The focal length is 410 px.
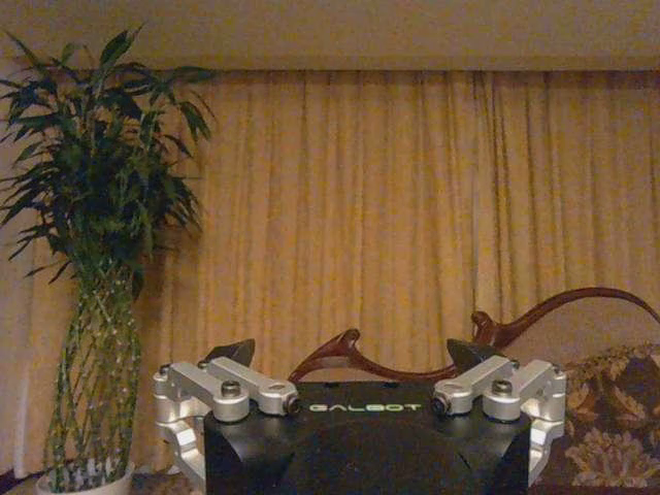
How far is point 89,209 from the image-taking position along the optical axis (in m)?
1.535

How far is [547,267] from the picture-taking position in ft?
7.416

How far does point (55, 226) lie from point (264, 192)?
1.061 metres

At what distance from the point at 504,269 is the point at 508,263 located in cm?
4.4

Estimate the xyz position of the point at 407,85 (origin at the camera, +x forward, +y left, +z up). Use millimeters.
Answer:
(2364, -449, 978)

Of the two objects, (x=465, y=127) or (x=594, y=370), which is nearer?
(x=594, y=370)

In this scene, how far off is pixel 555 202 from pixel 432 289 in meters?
0.862

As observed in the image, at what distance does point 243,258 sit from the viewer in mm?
2281

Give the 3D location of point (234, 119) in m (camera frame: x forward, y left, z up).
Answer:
(2.349, 0.559, 0.773)

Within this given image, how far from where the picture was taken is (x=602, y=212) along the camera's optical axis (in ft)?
7.508

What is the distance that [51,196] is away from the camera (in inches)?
62.38

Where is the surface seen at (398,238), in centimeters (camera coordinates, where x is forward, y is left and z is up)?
(228.1, -37.9, 7.6)

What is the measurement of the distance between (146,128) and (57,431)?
49.50 inches

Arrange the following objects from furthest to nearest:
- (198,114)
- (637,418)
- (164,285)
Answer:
(164,285) > (198,114) > (637,418)

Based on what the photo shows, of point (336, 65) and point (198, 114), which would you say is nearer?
point (198, 114)

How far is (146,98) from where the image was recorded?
2.170 m

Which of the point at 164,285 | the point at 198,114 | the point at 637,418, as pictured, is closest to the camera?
the point at 637,418

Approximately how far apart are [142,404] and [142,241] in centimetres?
105.5

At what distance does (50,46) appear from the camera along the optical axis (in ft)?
6.818

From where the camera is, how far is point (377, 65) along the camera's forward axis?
2258 millimetres

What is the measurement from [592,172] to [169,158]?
242.2 centimetres

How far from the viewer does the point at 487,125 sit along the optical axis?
2341 mm
